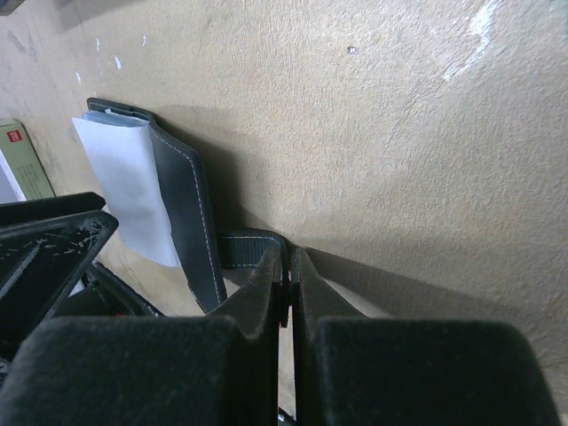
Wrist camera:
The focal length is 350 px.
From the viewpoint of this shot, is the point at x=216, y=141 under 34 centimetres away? Yes
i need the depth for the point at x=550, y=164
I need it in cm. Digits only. 7.6
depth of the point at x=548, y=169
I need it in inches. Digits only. 3.0
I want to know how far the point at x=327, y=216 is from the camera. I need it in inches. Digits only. 5.1
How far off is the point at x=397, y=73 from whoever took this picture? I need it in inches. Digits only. 3.6
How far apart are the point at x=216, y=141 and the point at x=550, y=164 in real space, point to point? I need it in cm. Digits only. 12.6
